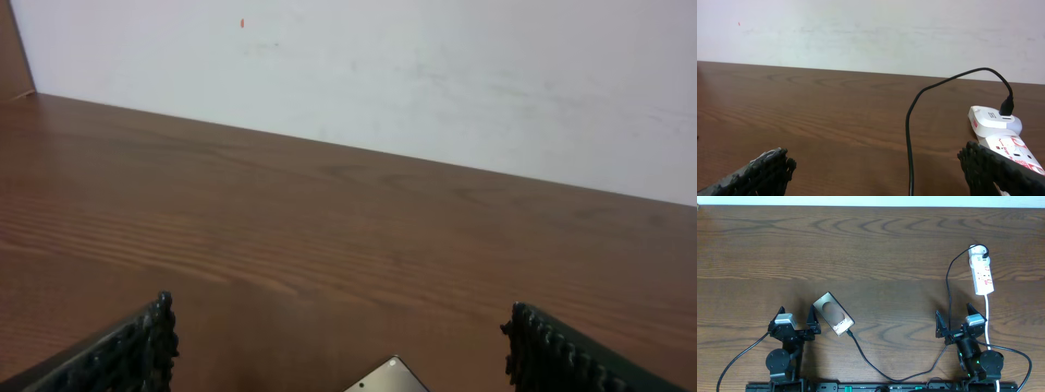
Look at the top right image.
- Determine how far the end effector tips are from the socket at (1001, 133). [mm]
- 309 millimetres.
